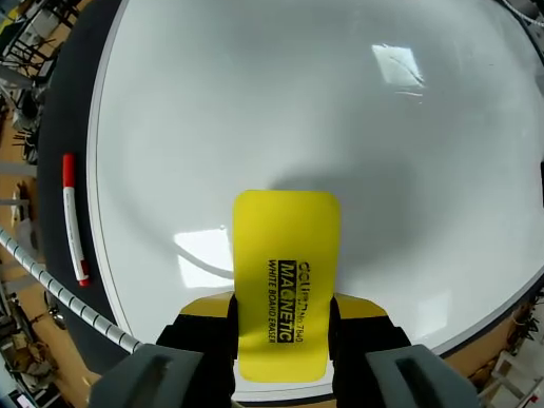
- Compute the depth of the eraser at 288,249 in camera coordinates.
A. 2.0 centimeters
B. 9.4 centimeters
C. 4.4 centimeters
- B. 9.4 centimeters
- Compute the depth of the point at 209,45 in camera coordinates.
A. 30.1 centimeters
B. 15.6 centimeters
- B. 15.6 centimeters
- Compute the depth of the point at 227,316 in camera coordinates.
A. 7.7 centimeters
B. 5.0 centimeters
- A. 7.7 centimeters
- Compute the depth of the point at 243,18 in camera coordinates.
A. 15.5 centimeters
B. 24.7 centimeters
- A. 15.5 centimeters
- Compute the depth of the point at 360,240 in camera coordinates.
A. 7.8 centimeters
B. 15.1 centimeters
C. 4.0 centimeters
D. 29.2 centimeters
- B. 15.1 centimeters
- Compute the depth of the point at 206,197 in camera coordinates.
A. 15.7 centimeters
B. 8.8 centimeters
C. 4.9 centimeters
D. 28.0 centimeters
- A. 15.7 centimeters
